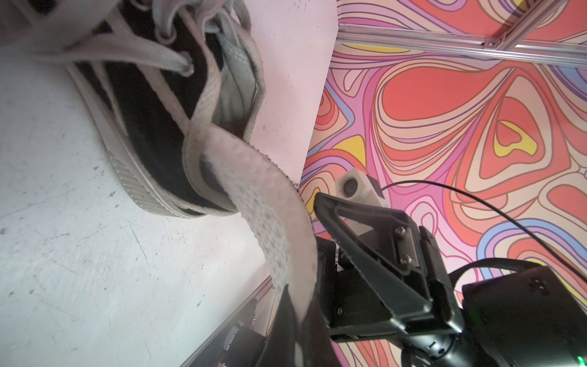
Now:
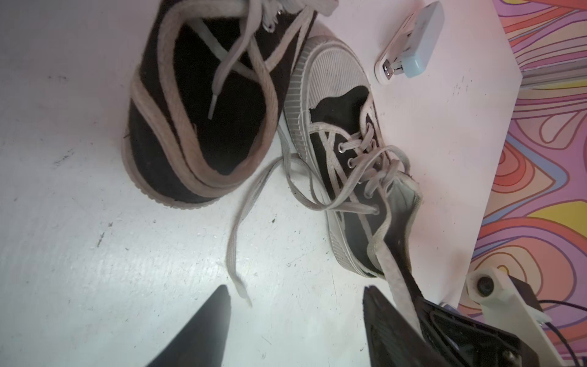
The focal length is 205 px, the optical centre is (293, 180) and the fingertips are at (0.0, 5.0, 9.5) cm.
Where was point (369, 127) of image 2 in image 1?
out of view
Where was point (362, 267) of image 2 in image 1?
[178, 202]
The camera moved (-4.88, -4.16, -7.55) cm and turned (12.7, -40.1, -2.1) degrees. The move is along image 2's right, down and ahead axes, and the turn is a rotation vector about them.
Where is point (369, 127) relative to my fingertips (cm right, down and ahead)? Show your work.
Match in image 1: out of view, so can't triangulate
Estimated depth ≈ 20.9 cm
Right of the camera ≈ 7.8 cm
Down from the camera ≈ -5.0 cm
Offset = (right, down, depth) − fingertips = (7.8, -5.0, 20.9) − (0.0, 5.0, 9.5) = (7.8, -10.0, 11.4) cm
Between the fingers? no
